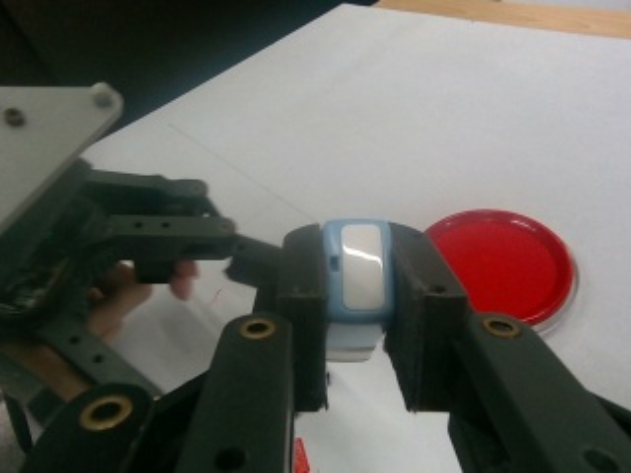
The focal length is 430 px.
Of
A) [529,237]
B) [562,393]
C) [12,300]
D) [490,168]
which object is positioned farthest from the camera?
[490,168]

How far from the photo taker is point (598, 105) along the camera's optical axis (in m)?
0.30

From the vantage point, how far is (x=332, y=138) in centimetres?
34.9

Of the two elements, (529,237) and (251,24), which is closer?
(529,237)

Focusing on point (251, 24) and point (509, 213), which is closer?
point (509, 213)

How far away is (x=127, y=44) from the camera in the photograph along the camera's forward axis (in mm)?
961

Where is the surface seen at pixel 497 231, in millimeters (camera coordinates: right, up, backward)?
(97, 3, -227)

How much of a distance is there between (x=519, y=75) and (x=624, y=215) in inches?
6.62

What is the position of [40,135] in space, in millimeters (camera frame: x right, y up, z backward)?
(-75, 28, -116)

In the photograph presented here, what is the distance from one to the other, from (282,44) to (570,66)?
31.0 centimetres

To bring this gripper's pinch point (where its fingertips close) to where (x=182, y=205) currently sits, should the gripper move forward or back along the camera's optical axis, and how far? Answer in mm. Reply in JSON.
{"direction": "forward", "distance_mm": 65}

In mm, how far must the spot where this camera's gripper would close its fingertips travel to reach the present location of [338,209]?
178

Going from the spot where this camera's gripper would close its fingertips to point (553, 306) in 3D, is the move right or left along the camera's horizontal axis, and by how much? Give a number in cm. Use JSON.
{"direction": "right", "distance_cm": 9.6}

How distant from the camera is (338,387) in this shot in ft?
0.66

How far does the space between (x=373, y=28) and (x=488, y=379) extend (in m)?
0.49

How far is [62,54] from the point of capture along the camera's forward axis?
3.004 feet

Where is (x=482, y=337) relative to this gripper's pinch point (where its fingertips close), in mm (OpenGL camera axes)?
(18, -10, 44)

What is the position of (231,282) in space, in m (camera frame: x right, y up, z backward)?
(-0.052, -0.029, -0.265)

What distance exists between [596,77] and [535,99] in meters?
0.05

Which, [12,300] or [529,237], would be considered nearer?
[12,300]

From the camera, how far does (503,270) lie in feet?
0.69

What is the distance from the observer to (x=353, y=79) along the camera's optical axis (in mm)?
410

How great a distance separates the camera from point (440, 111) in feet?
1.11

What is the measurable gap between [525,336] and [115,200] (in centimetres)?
15.5

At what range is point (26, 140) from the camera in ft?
0.38

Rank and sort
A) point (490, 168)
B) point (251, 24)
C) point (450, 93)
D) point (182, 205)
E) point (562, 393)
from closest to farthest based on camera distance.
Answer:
point (562, 393) < point (182, 205) < point (490, 168) < point (450, 93) < point (251, 24)

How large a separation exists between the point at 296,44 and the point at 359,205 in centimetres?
30.2
